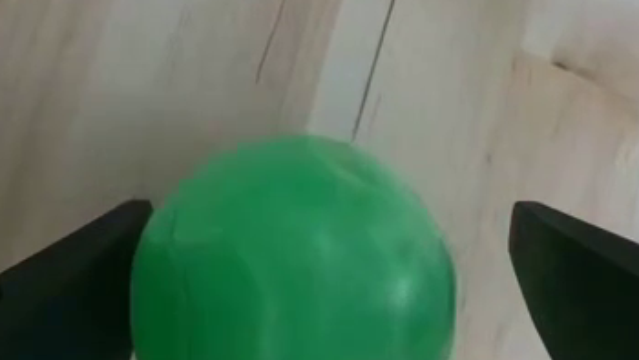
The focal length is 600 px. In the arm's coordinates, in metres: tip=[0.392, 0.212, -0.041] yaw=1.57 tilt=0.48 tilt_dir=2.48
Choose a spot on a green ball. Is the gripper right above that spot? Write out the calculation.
Green ball: pixel (294, 293)
Where the gripper would land: (352, 229)
Gap right in the picture ≈ -0.020 m
Gap up in the picture ≈ -0.003 m
Picture right, in the arm's axes = (cos(yaw), sin(yaw)) = (cos(1.57), sin(1.57)) = (0.001, 1.000)
Picture up, in the arm's axes = (-sin(yaw), cos(yaw)) = (-1.000, 0.001)
Move = gap right * picture right + gap up * picture up = -0.020 * (0.001, 1.000) + (-0.003) * (-1.000, 0.001) = (0.003, -0.020) m
Target = tip + move = (0.392, 0.212) + (0.003, -0.020) = (0.395, 0.192) m
Distance to move = sqrt(0.003^2 + (-0.020)^2) = 0.02022 m
Lined up (within 0.02 m)? 0.02022 >= 0.02, so no
